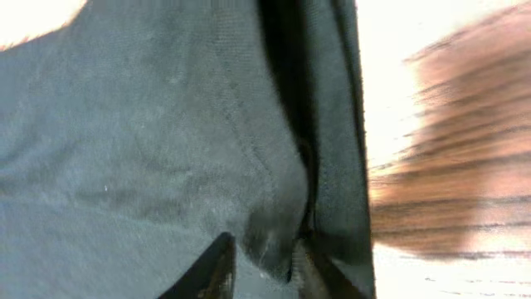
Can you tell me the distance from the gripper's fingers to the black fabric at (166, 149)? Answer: It's 6.3 cm.
